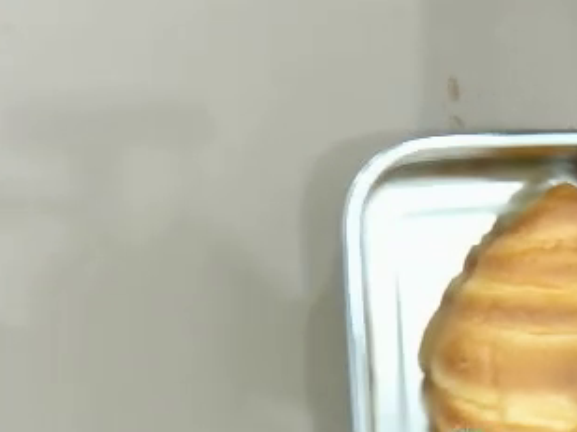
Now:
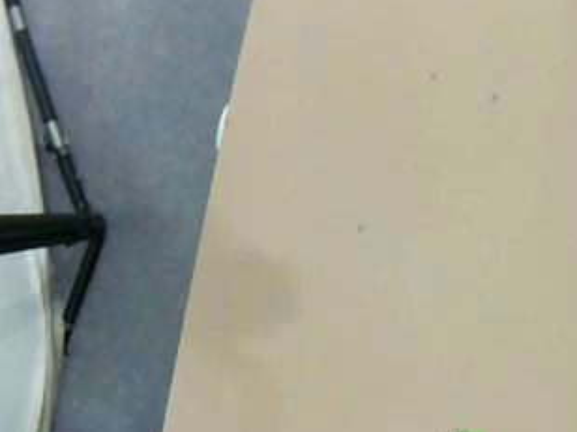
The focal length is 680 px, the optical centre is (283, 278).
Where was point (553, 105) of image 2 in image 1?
[88, 13]
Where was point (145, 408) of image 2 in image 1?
hidden
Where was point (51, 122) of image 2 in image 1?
out of view
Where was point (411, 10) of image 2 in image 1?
out of view
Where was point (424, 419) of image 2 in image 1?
[24, 421]
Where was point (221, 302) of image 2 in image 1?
out of view
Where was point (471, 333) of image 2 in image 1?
[44, 312]
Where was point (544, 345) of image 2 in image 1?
[140, 309]
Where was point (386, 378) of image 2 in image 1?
out of view
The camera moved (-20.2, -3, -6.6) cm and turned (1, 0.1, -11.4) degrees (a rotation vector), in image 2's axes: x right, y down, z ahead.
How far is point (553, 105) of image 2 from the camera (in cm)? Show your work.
Match in image 1: (88, 13)
Lens distortion: too large to triangulate
Depth by eye ≈ 33.3 cm
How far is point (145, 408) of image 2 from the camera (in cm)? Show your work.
Match in image 1: hidden, so can't triangulate
Depth by eye ≈ 137.2 cm
